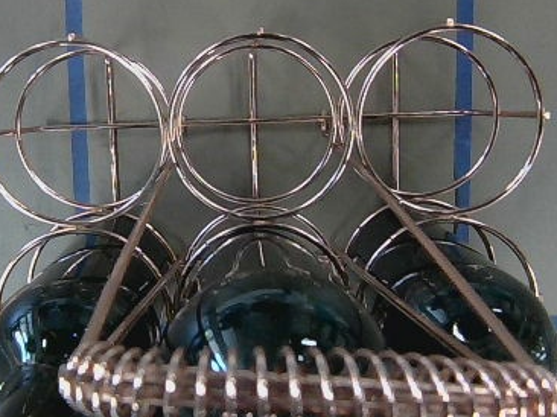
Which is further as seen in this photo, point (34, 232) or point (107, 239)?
point (34, 232)

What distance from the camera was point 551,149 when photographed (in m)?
0.445

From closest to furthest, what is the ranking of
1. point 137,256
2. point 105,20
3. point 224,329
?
point 224,329 → point 137,256 → point 105,20

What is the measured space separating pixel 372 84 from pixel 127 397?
0.332m

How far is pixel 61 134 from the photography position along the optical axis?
16.86 inches

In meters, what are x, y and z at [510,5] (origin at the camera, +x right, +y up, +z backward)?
(0.139, 0.123, -0.430)

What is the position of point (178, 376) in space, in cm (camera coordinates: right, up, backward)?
(-1.9, -3.1, -13.1)

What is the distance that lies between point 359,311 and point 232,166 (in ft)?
0.800

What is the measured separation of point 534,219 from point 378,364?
13.55 inches

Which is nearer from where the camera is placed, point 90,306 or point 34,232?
point 90,306

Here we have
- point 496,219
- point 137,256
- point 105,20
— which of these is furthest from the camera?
point 496,219

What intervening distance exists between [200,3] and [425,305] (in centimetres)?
23.1

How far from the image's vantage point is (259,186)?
1.438 ft

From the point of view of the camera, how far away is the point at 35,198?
434mm

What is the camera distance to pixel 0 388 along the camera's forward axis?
0.902 ft

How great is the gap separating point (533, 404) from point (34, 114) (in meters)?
0.363

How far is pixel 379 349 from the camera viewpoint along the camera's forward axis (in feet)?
0.649

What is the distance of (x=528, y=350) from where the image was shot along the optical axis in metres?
0.278

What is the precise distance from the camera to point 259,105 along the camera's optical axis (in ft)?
1.413

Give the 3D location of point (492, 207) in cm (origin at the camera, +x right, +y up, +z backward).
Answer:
(13.3, 0.1, -44.9)

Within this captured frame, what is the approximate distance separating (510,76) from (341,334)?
0.973 feet

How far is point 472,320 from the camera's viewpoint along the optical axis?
0.280 meters

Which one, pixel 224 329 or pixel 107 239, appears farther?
pixel 107 239
